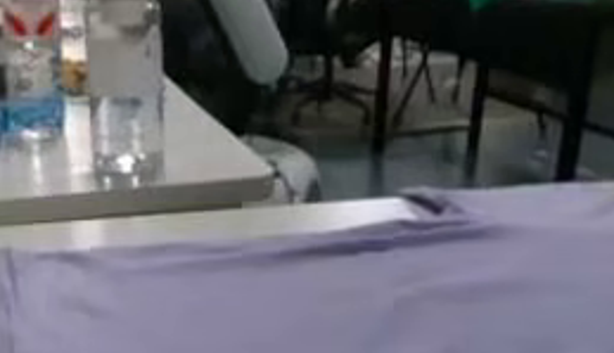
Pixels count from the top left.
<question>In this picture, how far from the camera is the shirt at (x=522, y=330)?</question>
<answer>I'd estimate 46 centimetres.</answer>
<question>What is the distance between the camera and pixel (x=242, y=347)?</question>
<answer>It's about 42 centimetres away.</answer>
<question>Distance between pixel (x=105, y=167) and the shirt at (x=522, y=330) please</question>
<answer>I'd say 40 centimetres.</answer>
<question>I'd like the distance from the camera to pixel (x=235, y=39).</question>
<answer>Somewhere near 231 centimetres.</answer>
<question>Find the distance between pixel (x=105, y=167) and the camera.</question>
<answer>Pixel (x=105, y=167) sits about 70 centimetres away.</answer>
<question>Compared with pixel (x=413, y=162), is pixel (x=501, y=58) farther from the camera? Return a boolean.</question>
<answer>False</answer>
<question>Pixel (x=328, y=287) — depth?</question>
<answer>Roughly 50 centimetres from the viewpoint.</answer>
